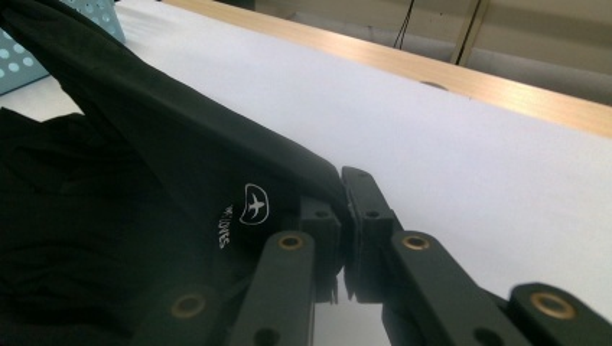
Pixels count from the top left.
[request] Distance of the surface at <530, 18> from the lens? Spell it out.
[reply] one hundred thirteen centimetres
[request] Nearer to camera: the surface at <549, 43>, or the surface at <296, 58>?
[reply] the surface at <296, 58>
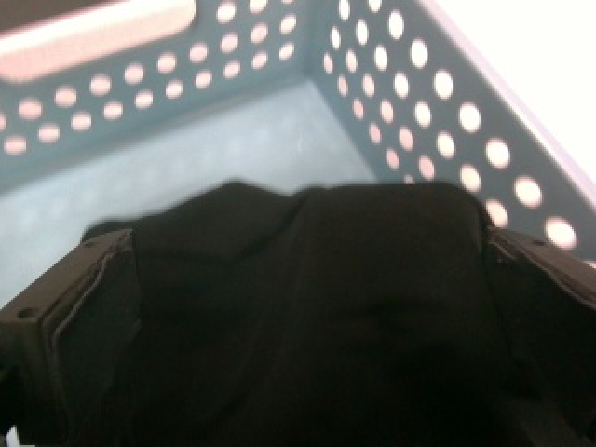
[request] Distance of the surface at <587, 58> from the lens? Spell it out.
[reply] twenty-six centimetres
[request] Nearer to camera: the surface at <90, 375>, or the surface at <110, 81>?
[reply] the surface at <90, 375>
